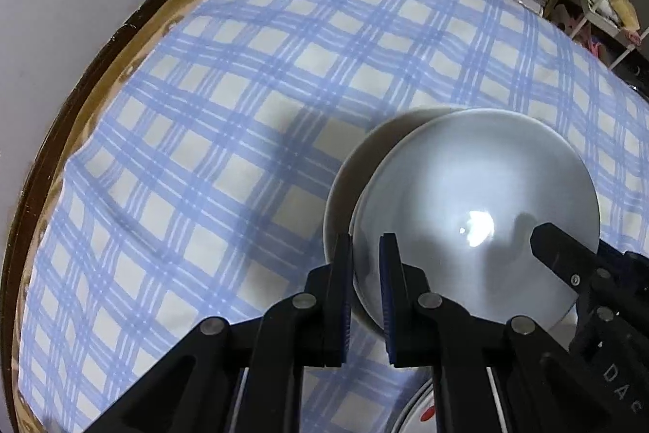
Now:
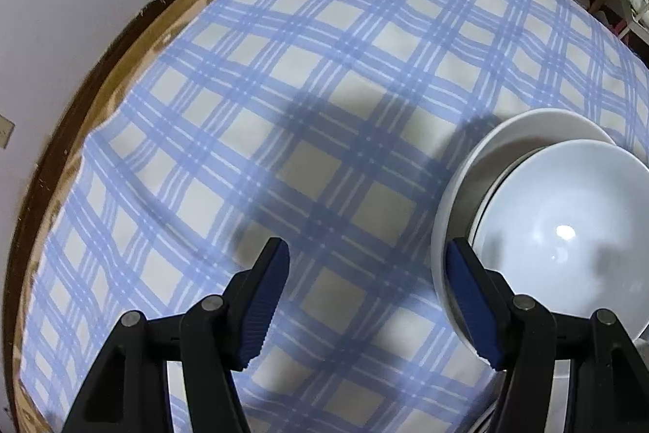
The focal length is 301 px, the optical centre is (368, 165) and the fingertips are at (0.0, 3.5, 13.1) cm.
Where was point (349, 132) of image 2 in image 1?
[270, 144]
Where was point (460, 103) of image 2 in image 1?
[371, 109]
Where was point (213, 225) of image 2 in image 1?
[168, 229]
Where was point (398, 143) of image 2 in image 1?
[311, 151]
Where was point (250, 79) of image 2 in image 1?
[194, 104]
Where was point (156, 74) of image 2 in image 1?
[121, 103]
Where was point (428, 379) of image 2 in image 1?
[356, 362]
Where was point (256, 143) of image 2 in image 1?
[198, 159]
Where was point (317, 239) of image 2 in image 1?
[247, 236]
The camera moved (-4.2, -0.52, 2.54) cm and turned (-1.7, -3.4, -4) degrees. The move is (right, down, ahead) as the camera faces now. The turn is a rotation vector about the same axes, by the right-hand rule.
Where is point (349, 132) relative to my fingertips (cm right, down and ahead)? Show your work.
Same point in image 1: (270, 144)
Lens distortion: small
Without the rotation = (270, 144) rotated by (1.7, 3.4, 4) degrees = (291, 129)
Shift in x = 291 - 349 = -58 px
Pixels from centre = 291 - 368 = -77 px
Depth = (focal length * move right - pixels from centre * move ahead) / shift = (301 * (-4.2) - (-77) * 2.54) / (-58) = (-1264.2 - (-195.58)) / (-58) = -1068.62 / (-58) = 18.4 cm
Right of the camera = (x - centre x) * depth / focal length = (349 - 368) * 18.4 / 301 = -1.2 cm
Down from the camera = (y - centre y) * depth / focal length = (132 - 165) * 18.4 / 301 = -2.0 cm
Offset = (right, down, depth) - fingertips = (-1.2, -2.0, 18.4) - (0.0, 3.5, 13.1) = (-1.2, -5.5, 5.3) cm
Would closing now pinch that exact spot? no
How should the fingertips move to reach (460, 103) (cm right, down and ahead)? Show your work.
Same point in image 1: (371, 109)
Lens distortion: small
Without the rotation = (371, 109) rotated by (1.7, 3.4, 4) degrees = (393, 101)
Shift in x = 393 - 460 = -67 px
Pixels from centre = 393 - 368 = 25 px
Depth = (focal length * move right - pixels from centre * move ahead) / shift = (301 * (-4.2) - 25 * 2.54) / (-67) = (-1264.2 - 63.5) / (-67) = -1327.7 / (-67) = 19.8 cm
Right of the camera: about 6.4 cm
Down from the camera: about -4.3 cm
Offset = (right, down, depth) - fingertips = (6.4, -4.3, 19.8) - (0.0, 3.5, 13.1) = (6.4, -7.8, 6.7) cm
Would closing now pinch that exact spot? no
